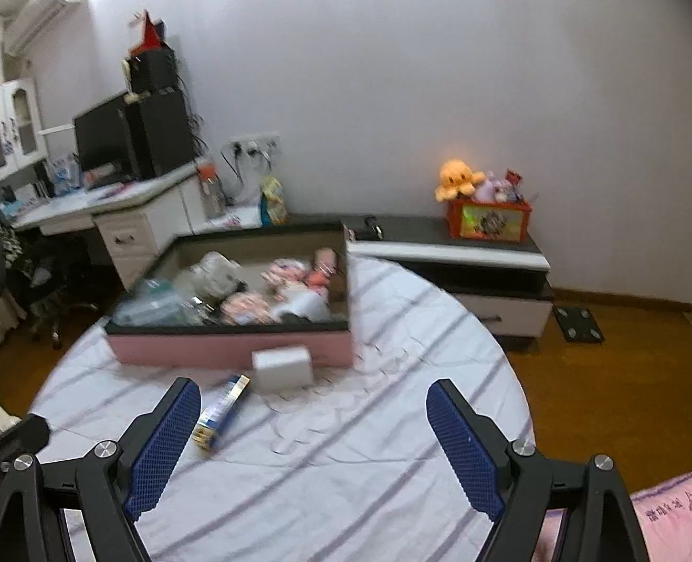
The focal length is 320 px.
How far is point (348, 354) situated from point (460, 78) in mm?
1257

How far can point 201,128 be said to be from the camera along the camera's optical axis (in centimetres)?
131.9

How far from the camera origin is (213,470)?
214 mm

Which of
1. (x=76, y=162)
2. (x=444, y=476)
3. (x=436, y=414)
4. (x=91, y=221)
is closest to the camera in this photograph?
(x=436, y=414)

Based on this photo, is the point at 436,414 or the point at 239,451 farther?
the point at 239,451

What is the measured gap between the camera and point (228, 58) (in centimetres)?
111.9

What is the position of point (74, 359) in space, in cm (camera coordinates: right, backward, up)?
(-35.8, -31.0, -10.1)

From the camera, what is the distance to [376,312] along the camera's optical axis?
1.231 feet

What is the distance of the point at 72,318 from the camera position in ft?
4.93

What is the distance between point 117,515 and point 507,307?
1.28 metres

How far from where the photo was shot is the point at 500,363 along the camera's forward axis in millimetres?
298

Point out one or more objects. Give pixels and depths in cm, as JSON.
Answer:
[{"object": "red bin", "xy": [488, 222], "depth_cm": 115.7}, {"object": "low cabinet", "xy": [450, 251], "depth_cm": 112.8}]

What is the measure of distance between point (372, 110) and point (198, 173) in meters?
0.81

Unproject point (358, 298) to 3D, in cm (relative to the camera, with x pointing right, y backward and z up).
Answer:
(1.6, -39.9, -2.2)

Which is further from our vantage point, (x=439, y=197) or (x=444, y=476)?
(x=439, y=197)

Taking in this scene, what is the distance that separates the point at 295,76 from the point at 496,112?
843 millimetres

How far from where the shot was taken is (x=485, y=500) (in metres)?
0.06

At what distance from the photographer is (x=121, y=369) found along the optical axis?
11.92 inches
